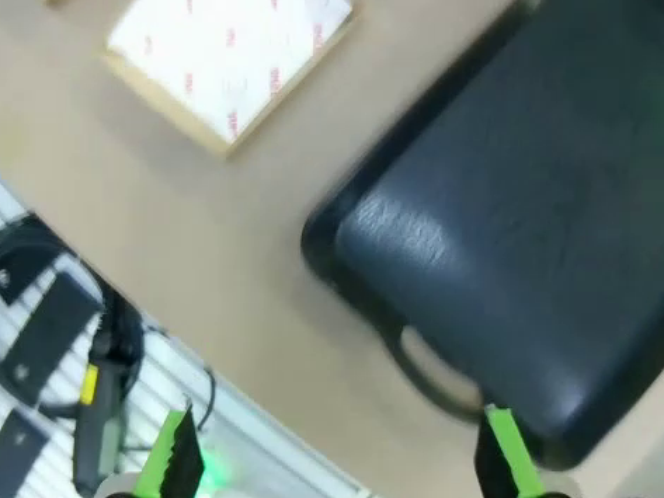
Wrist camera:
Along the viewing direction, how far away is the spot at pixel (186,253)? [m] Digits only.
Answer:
0.356
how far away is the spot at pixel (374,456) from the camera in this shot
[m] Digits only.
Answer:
0.375
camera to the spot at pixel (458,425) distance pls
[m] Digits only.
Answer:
0.374
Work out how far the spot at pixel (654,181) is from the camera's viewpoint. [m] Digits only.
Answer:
0.355
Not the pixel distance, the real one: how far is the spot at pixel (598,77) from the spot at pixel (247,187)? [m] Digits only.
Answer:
0.283
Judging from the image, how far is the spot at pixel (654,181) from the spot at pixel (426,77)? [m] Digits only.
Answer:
0.206
